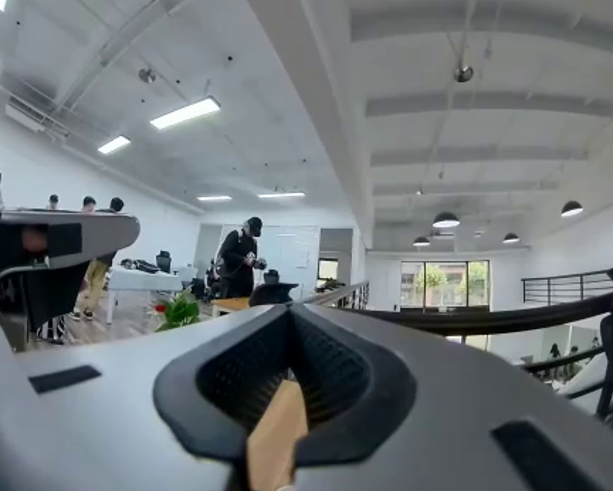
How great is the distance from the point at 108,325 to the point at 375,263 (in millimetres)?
7813

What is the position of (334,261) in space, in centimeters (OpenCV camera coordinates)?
(82.6, 49.5, 651.0)

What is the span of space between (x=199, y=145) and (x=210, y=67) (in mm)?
2619

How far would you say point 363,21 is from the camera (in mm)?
1608

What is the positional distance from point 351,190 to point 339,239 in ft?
12.880

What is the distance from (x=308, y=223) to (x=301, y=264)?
4.143 ft

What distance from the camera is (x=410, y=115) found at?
3.205 meters

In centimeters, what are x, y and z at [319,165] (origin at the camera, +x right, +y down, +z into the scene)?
(37.5, -207.5, 533.4)

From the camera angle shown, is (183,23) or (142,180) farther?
(142,180)

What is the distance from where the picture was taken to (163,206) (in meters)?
6.012

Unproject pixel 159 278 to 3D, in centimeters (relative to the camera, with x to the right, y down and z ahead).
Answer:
(-256.6, 68.5, 338.0)

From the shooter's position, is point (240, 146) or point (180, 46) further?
point (240, 146)

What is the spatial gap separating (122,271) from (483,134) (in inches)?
270.61

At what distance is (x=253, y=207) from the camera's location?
7023mm

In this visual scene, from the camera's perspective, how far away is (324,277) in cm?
656.0

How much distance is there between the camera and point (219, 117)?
353.7cm

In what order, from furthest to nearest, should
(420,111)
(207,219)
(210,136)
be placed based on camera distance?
(207,219) → (210,136) → (420,111)

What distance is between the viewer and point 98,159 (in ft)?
12.682

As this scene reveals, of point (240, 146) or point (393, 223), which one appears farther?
point (393, 223)

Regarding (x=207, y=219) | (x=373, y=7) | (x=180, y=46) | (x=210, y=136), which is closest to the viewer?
(x=373, y=7)

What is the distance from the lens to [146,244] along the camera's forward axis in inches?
220.97

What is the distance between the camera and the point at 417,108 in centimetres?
292.0

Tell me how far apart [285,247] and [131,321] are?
4.496 m
